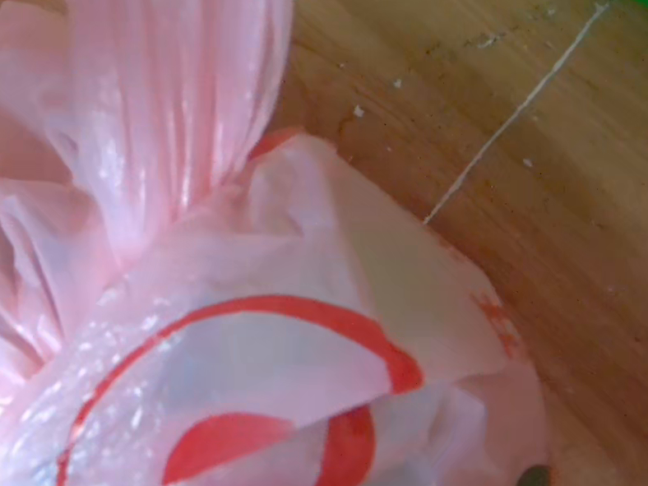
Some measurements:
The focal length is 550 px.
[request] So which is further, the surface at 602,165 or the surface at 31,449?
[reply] The surface at 602,165
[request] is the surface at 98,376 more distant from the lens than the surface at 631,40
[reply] Nope
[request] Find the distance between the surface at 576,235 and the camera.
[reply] 24.4 centimeters
